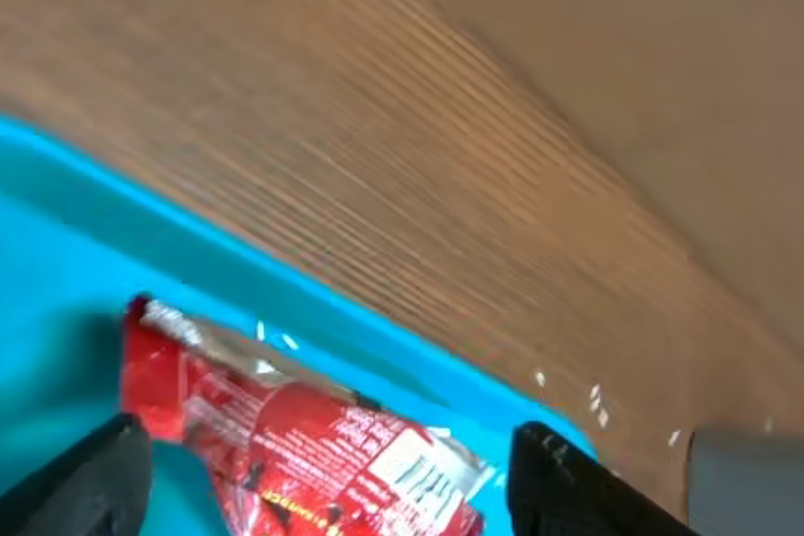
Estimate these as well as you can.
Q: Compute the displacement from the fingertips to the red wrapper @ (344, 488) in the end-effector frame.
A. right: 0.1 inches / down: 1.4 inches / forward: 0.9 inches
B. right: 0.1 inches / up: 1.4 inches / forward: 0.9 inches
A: A. right: 0.1 inches / down: 1.4 inches / forward: 0.9 inches
